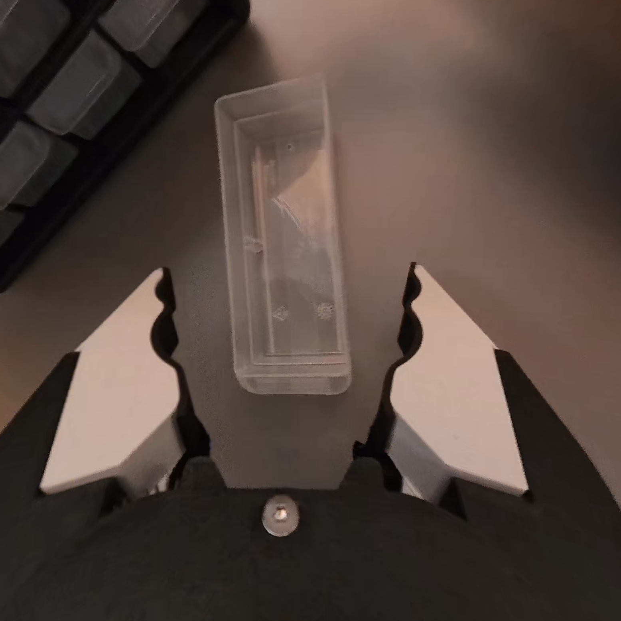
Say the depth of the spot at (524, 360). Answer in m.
Estimated at 0.169 meters.
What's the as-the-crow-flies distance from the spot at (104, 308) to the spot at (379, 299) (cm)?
Close to 18.5 centimeters.
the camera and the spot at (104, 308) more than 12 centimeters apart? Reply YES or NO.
YES
